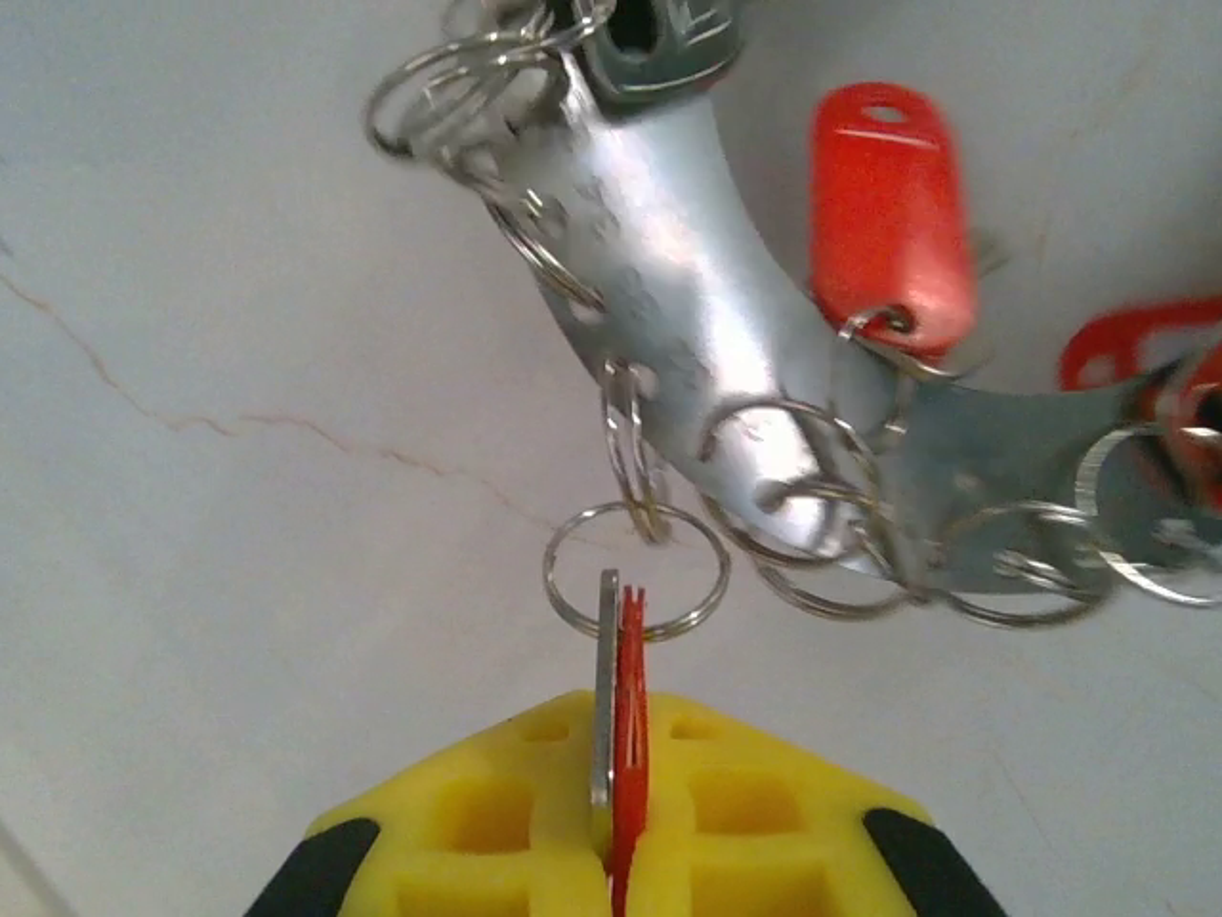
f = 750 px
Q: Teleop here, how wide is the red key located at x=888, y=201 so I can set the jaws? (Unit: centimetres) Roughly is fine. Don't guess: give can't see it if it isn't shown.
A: 2
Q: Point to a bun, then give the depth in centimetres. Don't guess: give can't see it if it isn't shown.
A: can't see it
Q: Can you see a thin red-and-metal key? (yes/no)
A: Yes
